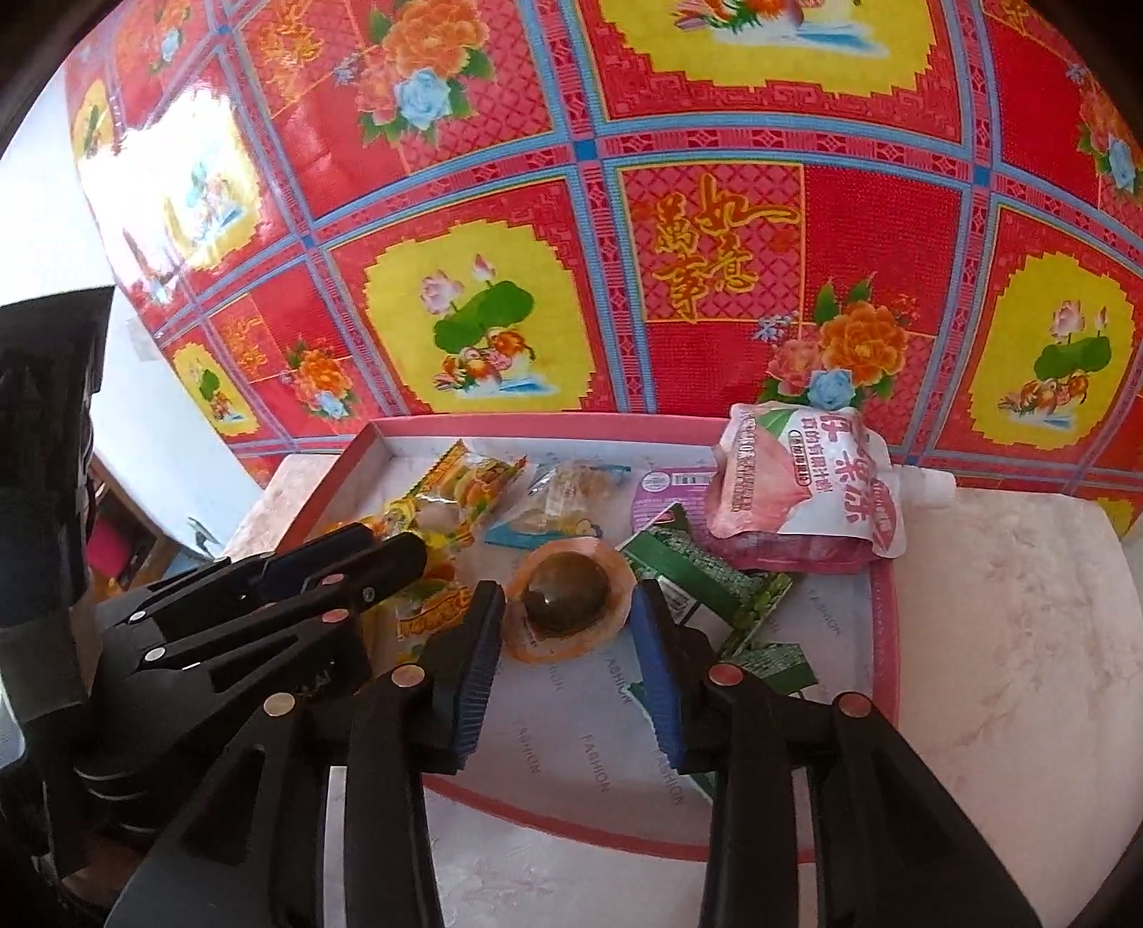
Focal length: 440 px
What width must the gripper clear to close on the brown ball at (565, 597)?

Approximately 2.5 cm.

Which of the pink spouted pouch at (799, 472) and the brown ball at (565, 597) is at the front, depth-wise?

The brown ball.

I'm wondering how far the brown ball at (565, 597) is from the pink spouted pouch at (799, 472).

Approximately 9.4 cm.

